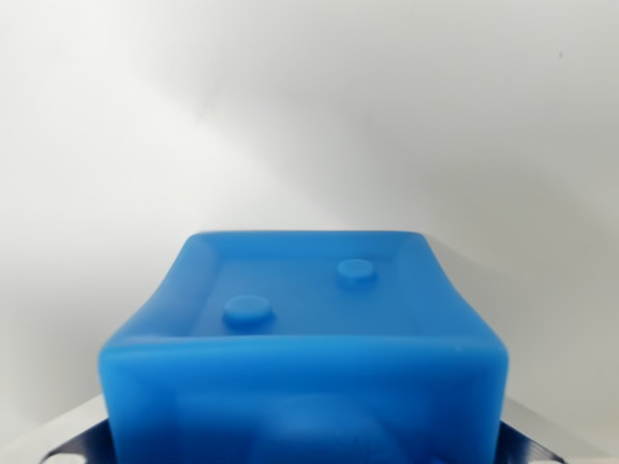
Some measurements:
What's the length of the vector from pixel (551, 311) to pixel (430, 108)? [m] 0.058 meters
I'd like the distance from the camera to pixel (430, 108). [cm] 10.7 centimeters
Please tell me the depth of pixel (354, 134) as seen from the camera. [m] 0.109 meters
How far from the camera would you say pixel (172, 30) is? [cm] 10.3 centimeters
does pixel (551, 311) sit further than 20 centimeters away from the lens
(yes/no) no
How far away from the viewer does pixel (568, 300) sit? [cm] 11.9 centimeters
